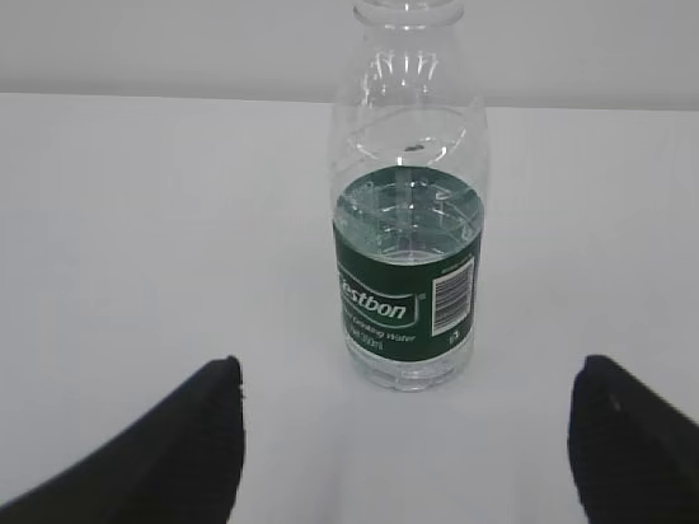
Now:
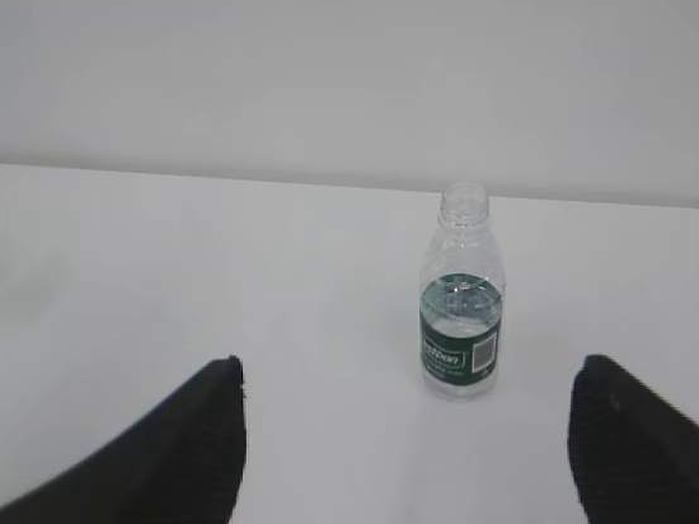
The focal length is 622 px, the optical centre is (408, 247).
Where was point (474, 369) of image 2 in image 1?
[436, 329]
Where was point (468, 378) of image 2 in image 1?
[425, 347]
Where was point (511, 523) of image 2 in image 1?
out of view
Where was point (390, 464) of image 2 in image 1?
[288, 510]
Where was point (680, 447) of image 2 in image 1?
on the gripper
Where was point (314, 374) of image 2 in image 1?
[166, 359]
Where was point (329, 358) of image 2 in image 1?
[195, 332]
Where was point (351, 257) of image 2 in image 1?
[244, 190]
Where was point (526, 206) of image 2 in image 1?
[497, 122]
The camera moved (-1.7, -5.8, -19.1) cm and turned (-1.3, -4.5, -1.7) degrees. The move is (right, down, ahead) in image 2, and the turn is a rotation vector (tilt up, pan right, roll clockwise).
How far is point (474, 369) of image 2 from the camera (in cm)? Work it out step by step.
Same point in image 1: (436, 329)
Lens distortion: small
Without the rotation = (436, 329) rotated by (1.3, 4.5, 1.7) degrees = (483, 317)
Parallax in y = 317 − 369 = -52 px
Pixels from centre = 317 − 247 = 70 px
Depth = (focal length × move down − pixels from centre × move ahead) / parallax = (622 × (-5.8) − 70 × (-19.1)) / (-52) = (-3607.6 − (-1337)) / (-52) = -2270.6 / (-52) = 43.7 cm
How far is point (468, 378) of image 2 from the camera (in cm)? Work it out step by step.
Same point in image 1: (425, 347)
Lens distortion: small
Without the rotation = (425, 347) rotated by (1.3, 4.5, 1.7) degrees = (471, 334)
Parallax in y = 334 − 378 = -44 px
Pixels from centre = 334 − 247 = 87 px
Depth = (focal length × move down − pixels from centre × move ahead) / parallax = (622 × (-5.8) − 87 × (-19.1)) / (-44) = (-3607.6 − (-1661.7)) / (-44) = -1945.9 / (-44) = 44.2 cm
